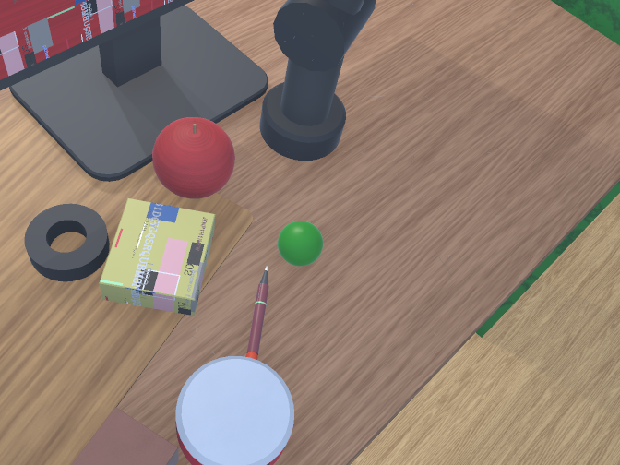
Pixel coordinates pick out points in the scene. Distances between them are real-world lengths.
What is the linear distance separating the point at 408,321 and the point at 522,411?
85.8cm

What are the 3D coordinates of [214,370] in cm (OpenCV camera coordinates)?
(-7.0, 10.1, 46.6)

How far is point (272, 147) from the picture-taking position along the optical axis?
0.627 m

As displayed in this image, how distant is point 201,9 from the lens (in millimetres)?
732

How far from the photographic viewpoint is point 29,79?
0.618 meters

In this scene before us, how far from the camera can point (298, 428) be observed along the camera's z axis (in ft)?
1.601

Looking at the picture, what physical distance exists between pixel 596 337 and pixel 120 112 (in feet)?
3.903

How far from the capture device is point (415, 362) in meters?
0.535

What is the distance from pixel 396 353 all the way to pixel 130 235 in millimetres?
241

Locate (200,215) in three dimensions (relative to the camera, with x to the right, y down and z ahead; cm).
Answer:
(-9.3, -1.4, 54.1)

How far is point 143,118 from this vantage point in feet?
2.015

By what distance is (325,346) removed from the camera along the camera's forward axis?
52.9 centimetres

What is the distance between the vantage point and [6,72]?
19.93 inches

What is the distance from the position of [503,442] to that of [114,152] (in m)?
0.988

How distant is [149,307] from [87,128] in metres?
0.194

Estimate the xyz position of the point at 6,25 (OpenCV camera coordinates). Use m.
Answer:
(-0.230, -0.157, 0.477)

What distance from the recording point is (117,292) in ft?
1.643
